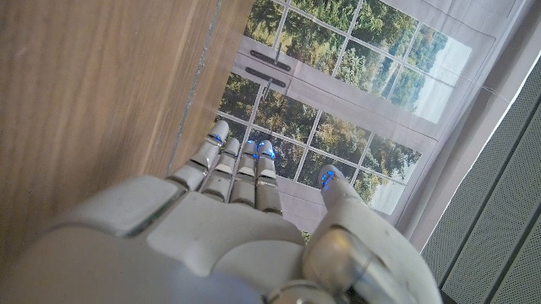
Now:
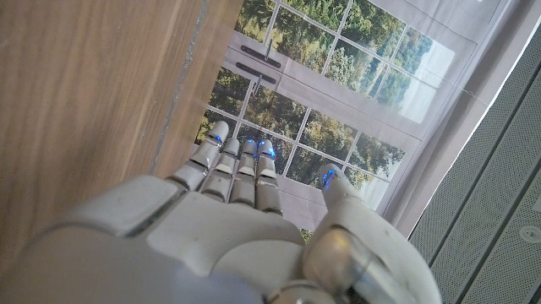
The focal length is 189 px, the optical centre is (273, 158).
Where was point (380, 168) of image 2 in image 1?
[395, 170]
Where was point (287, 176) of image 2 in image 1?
[299, 180]
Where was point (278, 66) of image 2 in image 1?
[288, 69]
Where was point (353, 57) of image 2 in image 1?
[365, 58]
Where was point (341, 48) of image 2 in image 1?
[352, 49]
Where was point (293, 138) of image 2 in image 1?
[304, 141]
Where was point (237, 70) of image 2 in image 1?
[247, 75]
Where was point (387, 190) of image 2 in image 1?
[403, 193]
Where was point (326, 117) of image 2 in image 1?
[338, 120]
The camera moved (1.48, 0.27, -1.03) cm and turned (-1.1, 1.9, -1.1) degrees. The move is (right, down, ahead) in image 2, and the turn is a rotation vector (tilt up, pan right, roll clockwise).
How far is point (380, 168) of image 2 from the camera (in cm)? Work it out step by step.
Same point in image 1: (395, 170)
Lens distortion: small
Without the rotation = (395, 170) rotated by (1.1, -1.9, 1.1) degrees = (386, 168)
Disparity in x = 386 - 380 = 6 px, too small to triangulate
Depth by eye ≈ 67.6 cm
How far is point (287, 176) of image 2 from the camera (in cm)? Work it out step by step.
Same point in image 1: (299, 180)
Lens distortion: small
Without the rotation = (299, 180) rotated by (1.1, -1.9, 1.1) degrees = (292, 177)
Disparity in x = 292 - 287 = 5 px, too small to triangulate
Depth by eye ≈ 63.9 cm
